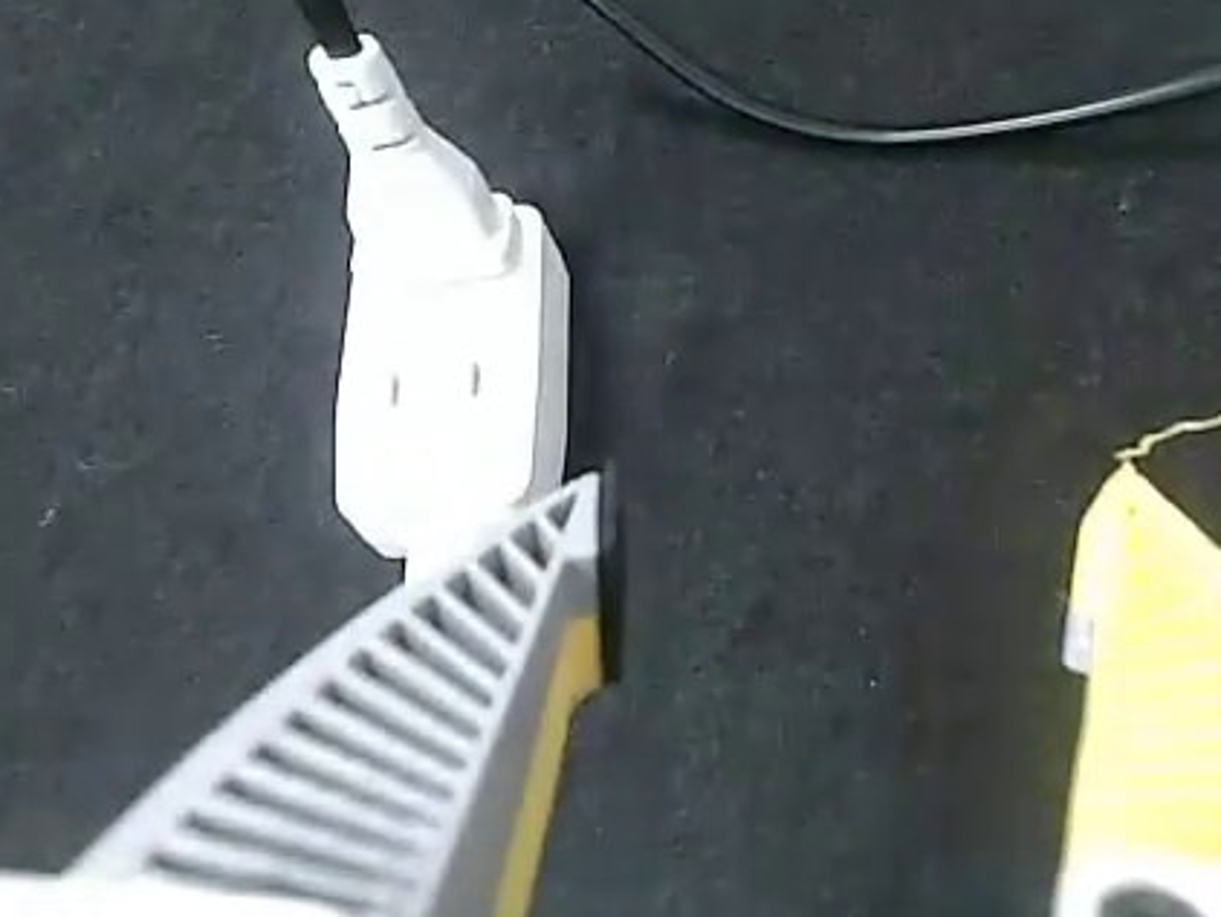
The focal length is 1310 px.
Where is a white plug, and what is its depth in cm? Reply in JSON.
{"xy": [455, 337], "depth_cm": 18.2}
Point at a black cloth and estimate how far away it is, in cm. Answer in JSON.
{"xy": [866, 368], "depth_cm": 19.3}
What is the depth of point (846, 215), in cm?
20.6
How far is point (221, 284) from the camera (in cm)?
22.1
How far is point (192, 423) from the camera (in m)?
0.209
